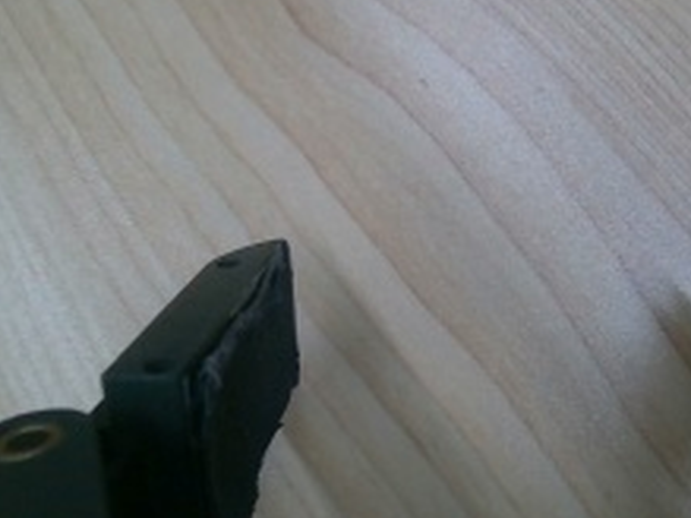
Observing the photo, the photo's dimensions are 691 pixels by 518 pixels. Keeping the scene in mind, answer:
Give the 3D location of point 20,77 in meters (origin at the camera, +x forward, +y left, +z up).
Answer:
(0.130, 0.056, 0.032)

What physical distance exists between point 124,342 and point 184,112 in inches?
1.58

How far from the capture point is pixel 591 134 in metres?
0.113

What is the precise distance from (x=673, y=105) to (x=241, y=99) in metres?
0.076

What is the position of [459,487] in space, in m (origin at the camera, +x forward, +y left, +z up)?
(0.101, -0.017, -0.034)

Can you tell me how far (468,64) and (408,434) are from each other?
64mm

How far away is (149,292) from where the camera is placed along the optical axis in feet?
0.380

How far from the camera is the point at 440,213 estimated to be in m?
0.113

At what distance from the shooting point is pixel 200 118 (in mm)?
123

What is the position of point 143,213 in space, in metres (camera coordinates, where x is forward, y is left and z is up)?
(0.120, 0.032, 0.008)

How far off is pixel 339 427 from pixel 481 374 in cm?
2.3

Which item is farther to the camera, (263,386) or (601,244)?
(601,244)

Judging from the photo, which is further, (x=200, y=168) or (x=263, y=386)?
(x=200, y=168)

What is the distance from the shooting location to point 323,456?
10.5cm

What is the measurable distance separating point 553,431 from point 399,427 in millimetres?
23

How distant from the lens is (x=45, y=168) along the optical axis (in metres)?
0.124

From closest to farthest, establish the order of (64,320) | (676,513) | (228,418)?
(228,418)
(676,513)
(64,320)

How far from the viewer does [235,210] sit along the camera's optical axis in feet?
0.386

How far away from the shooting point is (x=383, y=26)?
0.124 metres

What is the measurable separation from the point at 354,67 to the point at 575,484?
79mm

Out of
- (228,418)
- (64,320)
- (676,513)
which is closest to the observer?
(228,418)

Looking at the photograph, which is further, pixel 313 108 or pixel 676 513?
pixel 313 108

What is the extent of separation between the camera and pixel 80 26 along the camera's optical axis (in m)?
0.131
